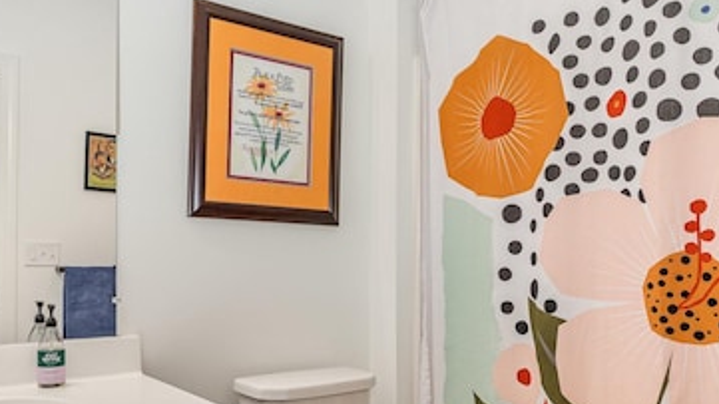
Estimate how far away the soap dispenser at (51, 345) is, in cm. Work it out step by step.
Edges: (51, 303), (51, 387)
Real size ≈ 20.7 cm
Apparent size = 387 − 303 = 84 px
Focal length ≈ 630 px
Depth = focal length × real size ÷ apparent size = 630 × 20.7 ÷ 84 = 155.2 cm
